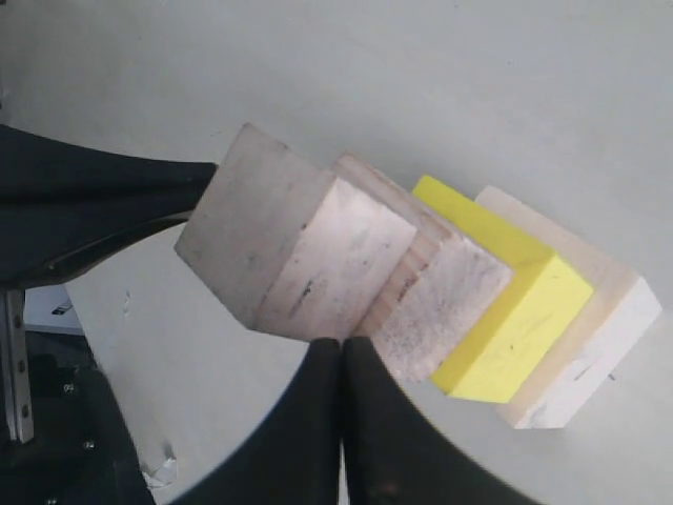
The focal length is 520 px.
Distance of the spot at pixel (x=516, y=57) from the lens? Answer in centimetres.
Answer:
I'd say 35.5 centimetres.
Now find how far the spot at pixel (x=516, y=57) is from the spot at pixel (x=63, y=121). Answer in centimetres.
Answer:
Roughly 68.9 centimetres.
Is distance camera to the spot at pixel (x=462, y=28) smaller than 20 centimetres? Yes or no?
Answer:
no
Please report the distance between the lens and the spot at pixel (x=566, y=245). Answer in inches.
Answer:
Roughly 8.9 inches from the viewpoint.
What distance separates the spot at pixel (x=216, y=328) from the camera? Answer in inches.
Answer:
Close to 18.2 inches.
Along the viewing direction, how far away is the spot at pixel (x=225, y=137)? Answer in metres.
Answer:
Its depth is about 0.531 metres.
